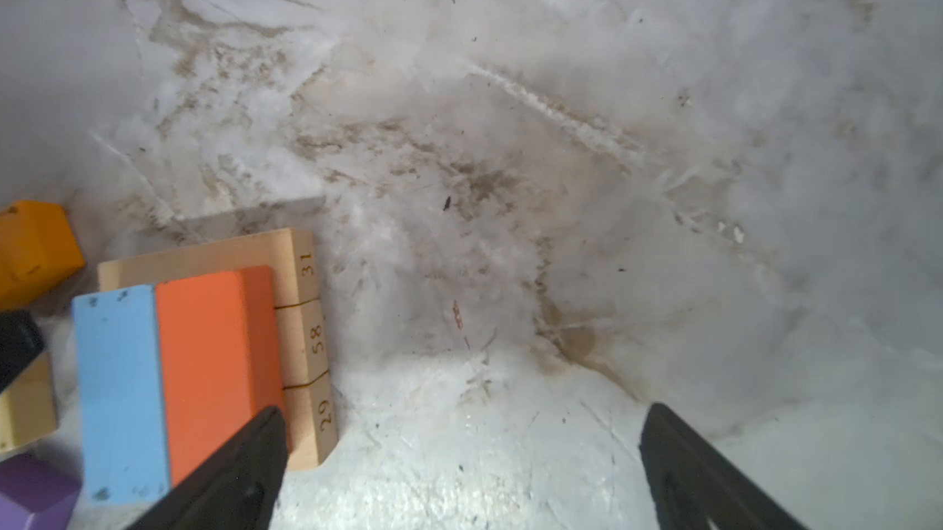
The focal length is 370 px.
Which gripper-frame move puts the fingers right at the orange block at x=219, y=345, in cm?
Left by 7.1 cm / up by 0.4 cm / forward by 2.2 cm
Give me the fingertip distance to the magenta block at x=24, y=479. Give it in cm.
Around 17.7 cm
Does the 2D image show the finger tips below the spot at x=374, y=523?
No
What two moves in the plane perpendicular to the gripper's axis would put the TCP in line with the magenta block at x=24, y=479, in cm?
Left by 16.5 cm / down by 6.0 cm
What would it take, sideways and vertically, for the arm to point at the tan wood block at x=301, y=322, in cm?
Left by 5.3 cm / up by 0.0 cm
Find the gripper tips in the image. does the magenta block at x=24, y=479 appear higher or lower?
Lower
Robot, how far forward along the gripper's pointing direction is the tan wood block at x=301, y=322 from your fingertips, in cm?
Around 3.6 cm
